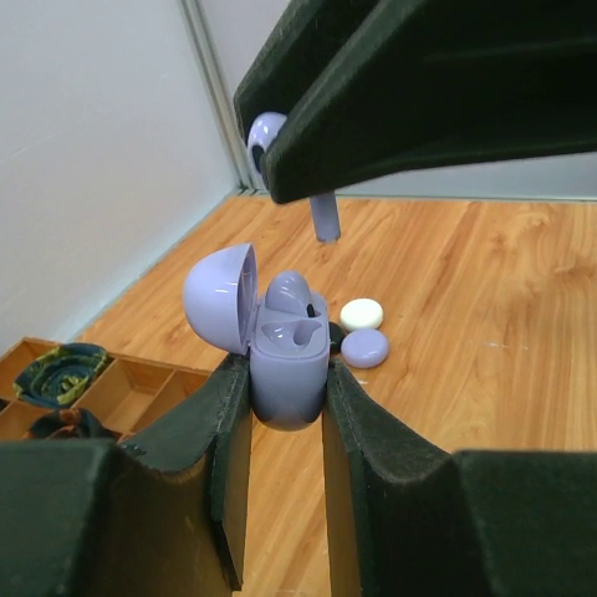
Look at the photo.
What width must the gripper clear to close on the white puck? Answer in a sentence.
To grasp the white puck, the gripper must open about 48 millimetres.
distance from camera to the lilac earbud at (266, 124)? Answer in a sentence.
From the lens, the lilac earbud at (266, 124) is about 99 millimetres away.
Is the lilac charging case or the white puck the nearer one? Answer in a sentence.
The lilac charging case and the white puck differ in depth, and the closer of them is the lilac charging case.
